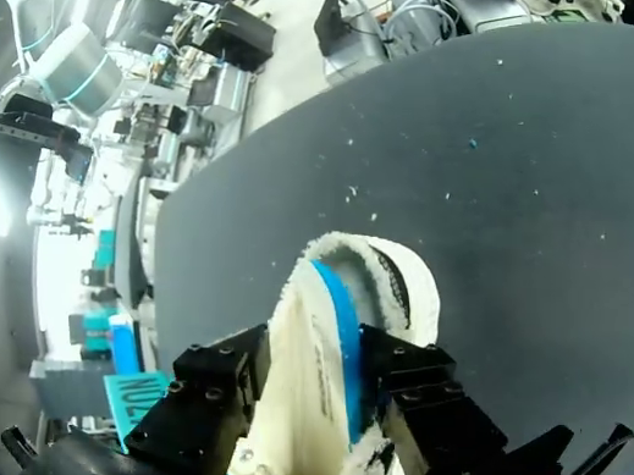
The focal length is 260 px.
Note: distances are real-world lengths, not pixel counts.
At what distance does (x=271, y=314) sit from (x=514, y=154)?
22.0 cm

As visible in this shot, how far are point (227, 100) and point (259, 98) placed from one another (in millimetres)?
235

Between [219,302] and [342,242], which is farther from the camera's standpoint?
[219,302]

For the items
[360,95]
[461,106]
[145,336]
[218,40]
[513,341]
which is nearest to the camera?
[513,341]

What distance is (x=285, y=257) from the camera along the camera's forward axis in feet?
0.707

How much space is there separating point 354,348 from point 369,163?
0.403ft

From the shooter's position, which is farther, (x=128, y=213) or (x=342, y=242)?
(x=128, y=213)

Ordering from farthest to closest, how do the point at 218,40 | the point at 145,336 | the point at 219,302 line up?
1. the point at 218,40
2. the point at 145,336
3. the point at 219,302

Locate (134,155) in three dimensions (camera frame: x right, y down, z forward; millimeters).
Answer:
(-2606, -1173, 2896)

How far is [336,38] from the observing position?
2.455ft

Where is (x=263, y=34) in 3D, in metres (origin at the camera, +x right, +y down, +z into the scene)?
(-0.430, -1.648, 1.589)

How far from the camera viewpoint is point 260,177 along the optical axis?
0.253m

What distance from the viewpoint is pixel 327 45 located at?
73.6 cm

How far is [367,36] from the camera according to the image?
0.693m

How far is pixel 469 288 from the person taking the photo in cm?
11.9

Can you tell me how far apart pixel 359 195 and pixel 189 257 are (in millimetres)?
302

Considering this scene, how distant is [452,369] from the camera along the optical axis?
7.2 centimetres

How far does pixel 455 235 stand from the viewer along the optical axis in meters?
0.128

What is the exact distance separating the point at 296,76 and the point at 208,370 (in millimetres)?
1726

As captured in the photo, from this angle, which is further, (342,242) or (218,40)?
(218,40)

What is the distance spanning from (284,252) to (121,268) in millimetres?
1489

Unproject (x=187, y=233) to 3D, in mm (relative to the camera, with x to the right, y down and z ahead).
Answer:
(-209, -6, 380)

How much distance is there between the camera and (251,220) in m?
0.255
